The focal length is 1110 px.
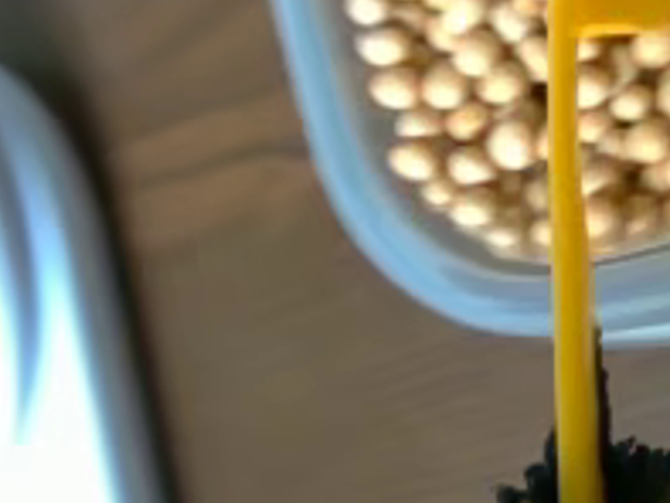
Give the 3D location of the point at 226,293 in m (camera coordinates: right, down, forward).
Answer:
(-0.026, 0.011, 0.299)

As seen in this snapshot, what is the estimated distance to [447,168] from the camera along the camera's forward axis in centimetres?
15.7

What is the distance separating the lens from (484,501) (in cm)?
24.4

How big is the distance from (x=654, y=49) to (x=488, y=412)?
119 millimetres

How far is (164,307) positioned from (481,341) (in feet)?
0.354

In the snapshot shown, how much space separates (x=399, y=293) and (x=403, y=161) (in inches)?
3.92

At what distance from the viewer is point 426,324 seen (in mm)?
252

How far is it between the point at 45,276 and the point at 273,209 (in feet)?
0.223

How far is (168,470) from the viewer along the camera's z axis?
12.64 inches

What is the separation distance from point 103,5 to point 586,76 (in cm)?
21.2

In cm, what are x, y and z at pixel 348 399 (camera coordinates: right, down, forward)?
(0.5, 3.5, 27.1)

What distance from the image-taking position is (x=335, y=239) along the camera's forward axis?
27.0cm

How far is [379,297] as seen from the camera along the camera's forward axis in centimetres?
26.1

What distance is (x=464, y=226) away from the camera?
0.154 metres

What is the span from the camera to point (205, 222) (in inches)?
11.91

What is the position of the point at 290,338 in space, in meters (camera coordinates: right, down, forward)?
(-0.009, 0.021, 0.283)

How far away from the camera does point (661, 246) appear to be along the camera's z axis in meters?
0.134
